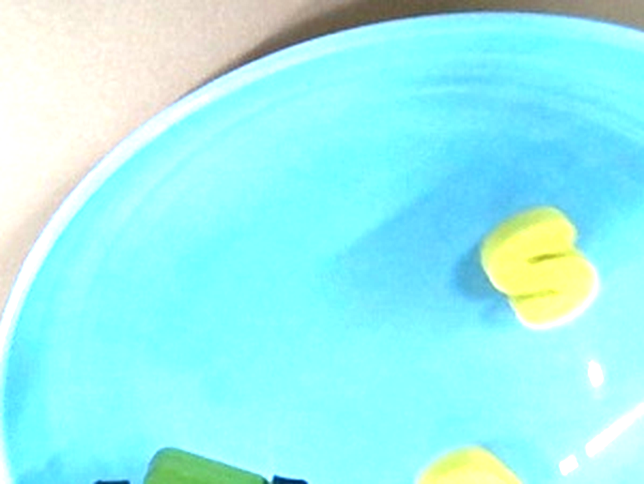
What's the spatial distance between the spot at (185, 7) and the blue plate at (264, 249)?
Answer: 53 mm
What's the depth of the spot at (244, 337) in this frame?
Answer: 189 mm
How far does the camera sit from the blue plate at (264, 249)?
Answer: 179 mm
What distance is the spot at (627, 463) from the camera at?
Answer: 209 mm
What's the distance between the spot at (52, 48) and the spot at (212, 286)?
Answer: 61 mm
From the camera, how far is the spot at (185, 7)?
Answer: 161 mm
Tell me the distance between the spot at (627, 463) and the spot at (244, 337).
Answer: 99 mm
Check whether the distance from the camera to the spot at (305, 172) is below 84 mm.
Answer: No
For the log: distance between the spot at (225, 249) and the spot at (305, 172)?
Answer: 25 mm
